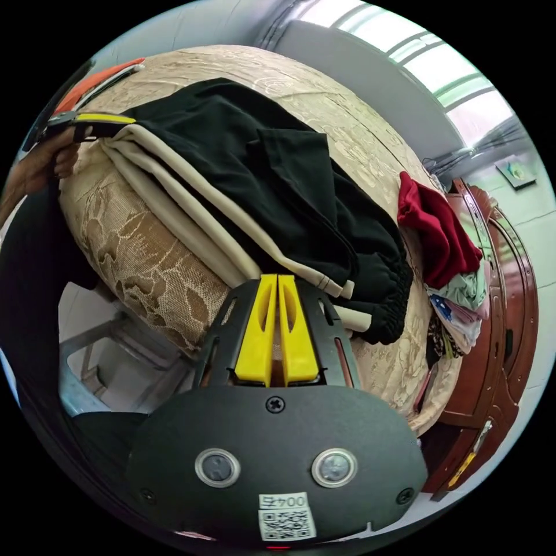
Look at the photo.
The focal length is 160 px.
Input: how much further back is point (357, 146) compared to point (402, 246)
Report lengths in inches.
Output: 6.3 inches
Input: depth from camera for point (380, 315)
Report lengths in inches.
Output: 9.3 inches
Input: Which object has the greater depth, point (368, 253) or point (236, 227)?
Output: point (368, 253)
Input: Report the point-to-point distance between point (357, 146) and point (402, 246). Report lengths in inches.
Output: 19.0 inches
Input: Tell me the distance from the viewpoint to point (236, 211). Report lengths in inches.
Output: 7.3 inches
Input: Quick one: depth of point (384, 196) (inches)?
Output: 17.6 inches
